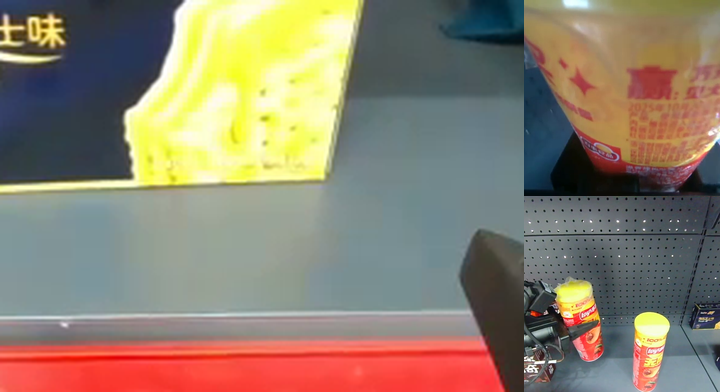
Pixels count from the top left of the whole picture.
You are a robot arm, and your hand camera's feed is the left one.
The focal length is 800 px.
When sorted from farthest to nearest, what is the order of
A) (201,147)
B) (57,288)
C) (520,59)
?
1. (520,59)
2. (201,147)
3. (57,288)

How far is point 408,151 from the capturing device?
0.317 metres

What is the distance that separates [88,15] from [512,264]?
0.161m

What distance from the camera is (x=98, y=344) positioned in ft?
0.738

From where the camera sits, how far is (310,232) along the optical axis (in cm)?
26.9

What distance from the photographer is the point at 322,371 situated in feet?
0.764

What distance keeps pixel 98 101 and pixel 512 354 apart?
0.565ft

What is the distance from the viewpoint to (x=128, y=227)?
26.1 centimetres

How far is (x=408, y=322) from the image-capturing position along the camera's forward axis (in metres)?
0.240

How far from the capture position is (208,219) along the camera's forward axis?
268 millimetres

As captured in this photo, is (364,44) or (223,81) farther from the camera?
(364,44)

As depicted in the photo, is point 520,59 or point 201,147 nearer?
point 201,147

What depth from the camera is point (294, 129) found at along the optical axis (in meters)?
0.279

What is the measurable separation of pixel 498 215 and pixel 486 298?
16.8 cm

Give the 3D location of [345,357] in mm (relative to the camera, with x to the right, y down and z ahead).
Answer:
(23, 46, 233)

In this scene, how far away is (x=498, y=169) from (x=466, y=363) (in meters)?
0.097

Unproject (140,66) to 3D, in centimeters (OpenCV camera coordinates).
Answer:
(-3.9, -4.0, 25.3)

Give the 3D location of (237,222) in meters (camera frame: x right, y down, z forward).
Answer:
(-0.009, 0.009, 0.269)

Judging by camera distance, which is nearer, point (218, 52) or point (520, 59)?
point (218, 52)

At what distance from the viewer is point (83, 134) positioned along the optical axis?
0.263m

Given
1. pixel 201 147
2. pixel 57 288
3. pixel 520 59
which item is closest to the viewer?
pixel 57 288

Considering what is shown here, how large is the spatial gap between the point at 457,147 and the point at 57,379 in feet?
0.588

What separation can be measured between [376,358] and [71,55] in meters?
0.129
